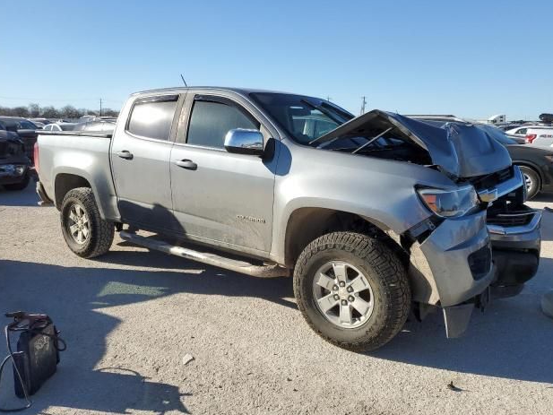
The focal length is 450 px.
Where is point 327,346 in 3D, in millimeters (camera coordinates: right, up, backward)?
(391, -1063, -3462)

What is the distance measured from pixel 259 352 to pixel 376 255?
1.13 meters

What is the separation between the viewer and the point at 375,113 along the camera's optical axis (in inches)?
134

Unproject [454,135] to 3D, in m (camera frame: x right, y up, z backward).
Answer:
(1.47, 0.59, -3.73)

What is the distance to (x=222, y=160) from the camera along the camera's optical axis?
3.97m

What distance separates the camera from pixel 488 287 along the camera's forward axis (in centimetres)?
351

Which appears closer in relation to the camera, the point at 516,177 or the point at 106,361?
the point at 106,361

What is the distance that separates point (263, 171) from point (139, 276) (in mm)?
2109

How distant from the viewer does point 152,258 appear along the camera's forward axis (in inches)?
219

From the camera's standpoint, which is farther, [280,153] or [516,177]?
[516,177]

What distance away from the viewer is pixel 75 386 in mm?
2896

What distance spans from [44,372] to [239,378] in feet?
4.09

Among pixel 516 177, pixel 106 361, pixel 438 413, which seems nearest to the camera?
pixel 438 413

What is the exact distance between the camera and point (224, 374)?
3079 millimetres

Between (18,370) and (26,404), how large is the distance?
0.21 metres

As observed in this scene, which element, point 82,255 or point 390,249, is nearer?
point 390,249

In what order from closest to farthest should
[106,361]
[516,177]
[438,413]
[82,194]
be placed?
[438,413] → [106,361] → [516,177] → [82,194]

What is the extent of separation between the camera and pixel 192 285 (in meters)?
4.66

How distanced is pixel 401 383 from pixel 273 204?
62.5 inches

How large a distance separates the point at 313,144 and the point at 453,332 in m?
1.75

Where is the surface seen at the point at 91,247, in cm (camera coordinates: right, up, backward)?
(-214, -47, -526)

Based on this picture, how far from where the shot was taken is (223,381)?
2.99 metres

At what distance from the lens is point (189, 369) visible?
10.2ft
